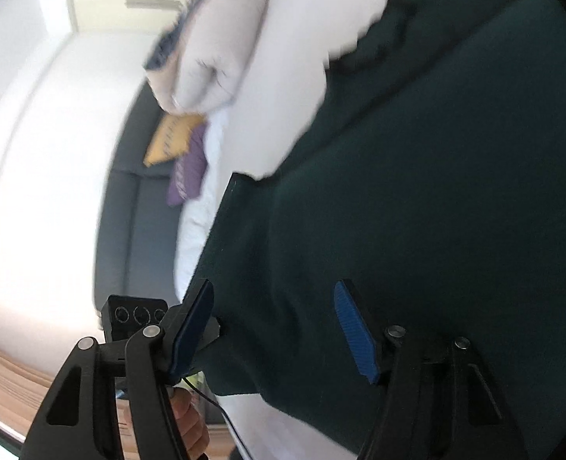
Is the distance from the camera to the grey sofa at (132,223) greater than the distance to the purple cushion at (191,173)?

yes

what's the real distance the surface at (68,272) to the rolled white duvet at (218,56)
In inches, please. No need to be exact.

It comes to 71in.

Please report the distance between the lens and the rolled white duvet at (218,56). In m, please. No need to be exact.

Roughly 0.63m from the viewpoint.

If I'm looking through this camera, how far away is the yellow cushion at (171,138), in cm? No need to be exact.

Close to 111cm.

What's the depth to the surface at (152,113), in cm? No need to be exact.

Estimated at 134cm.

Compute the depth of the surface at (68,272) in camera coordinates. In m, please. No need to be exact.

It's about 1.29m away.

